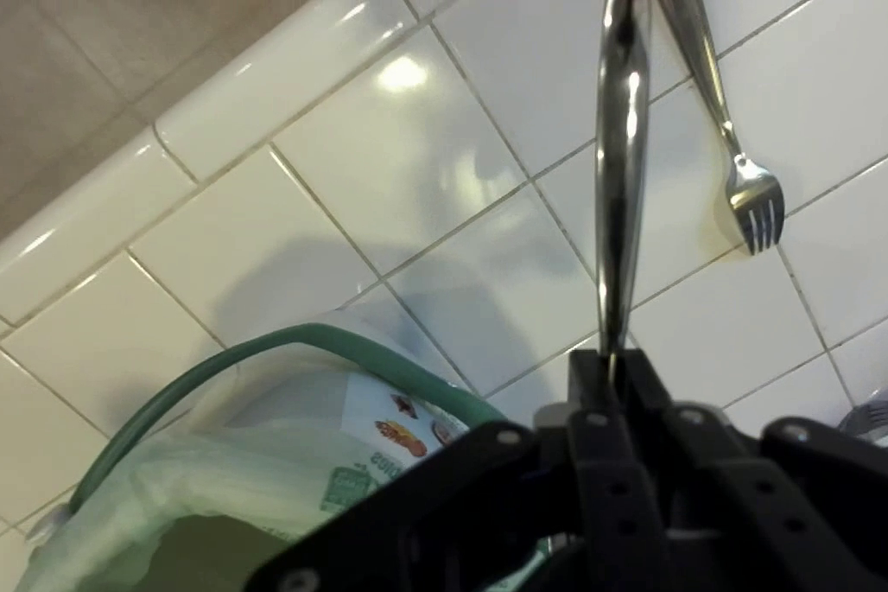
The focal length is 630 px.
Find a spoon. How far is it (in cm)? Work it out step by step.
Position in the image: (620, 173)
Edges: (595, 177), (644, 179)
Span in the image = sqrt((644 - 595)^2 + (179 - 177)^2) = 49 px
Actual span ≈ 1.2 cm
Depth = focal length * actual span / span in the image = 630 * 1.2 / 49 = 15.4 cm
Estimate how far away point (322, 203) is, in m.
0.381
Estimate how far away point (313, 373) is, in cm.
32.1
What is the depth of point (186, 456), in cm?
20.2
